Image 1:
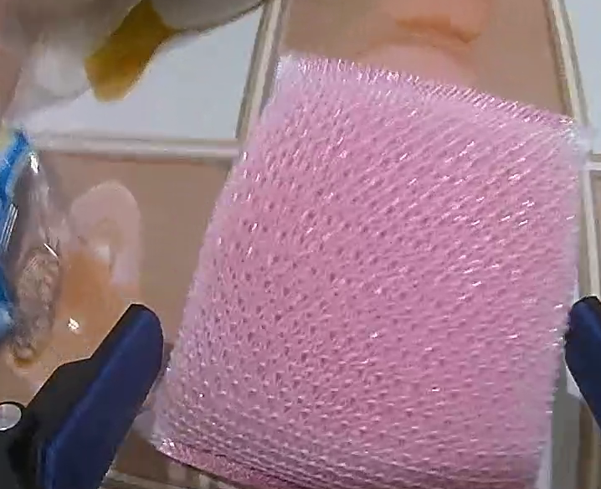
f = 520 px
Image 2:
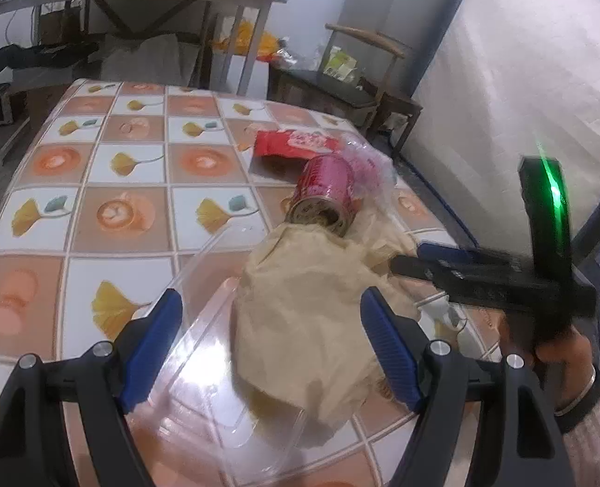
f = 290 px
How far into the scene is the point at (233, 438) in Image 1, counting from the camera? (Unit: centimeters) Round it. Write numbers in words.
eleven centimetres
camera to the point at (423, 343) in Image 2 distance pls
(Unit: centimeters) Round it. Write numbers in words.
eight centimetres
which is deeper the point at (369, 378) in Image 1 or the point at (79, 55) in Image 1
the point at (79, 55) in Image 1
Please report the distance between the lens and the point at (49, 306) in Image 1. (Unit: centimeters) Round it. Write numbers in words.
fourteen centimetres
